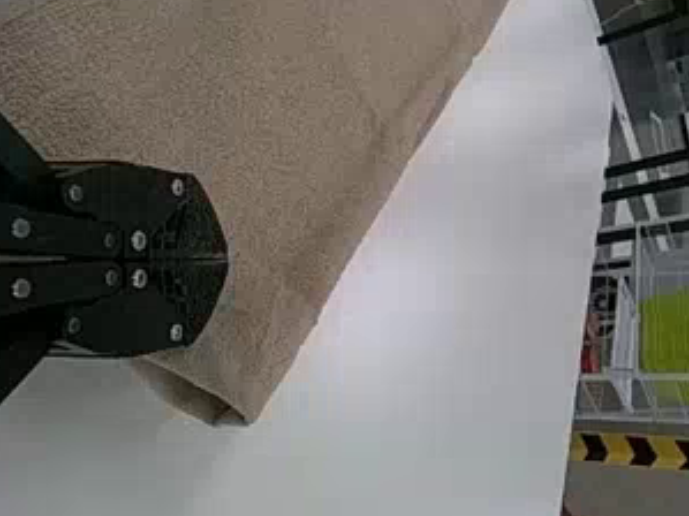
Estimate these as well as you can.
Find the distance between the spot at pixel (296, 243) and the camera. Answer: Its depth is about 26cm.
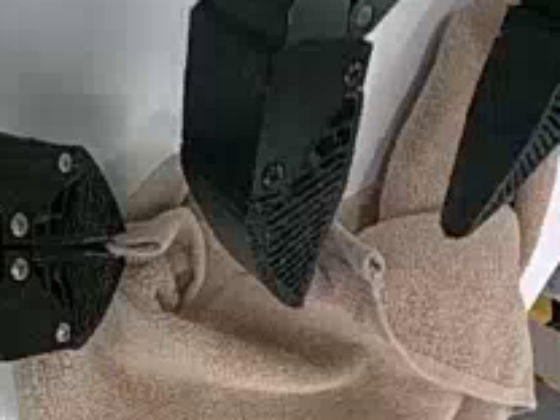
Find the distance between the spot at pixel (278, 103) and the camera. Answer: Its depth is about 13cm.
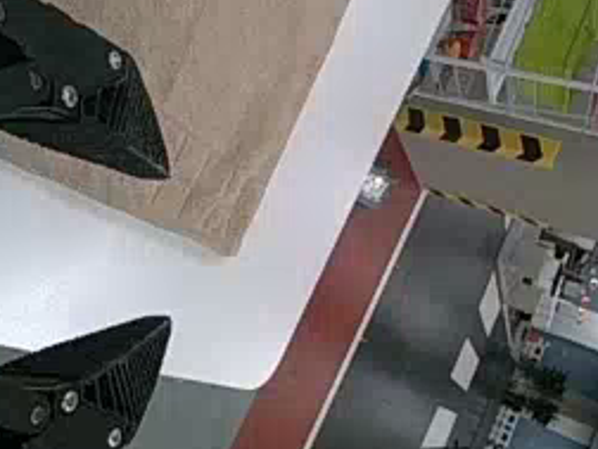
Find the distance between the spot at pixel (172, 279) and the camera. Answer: Its depth is about 42cm.
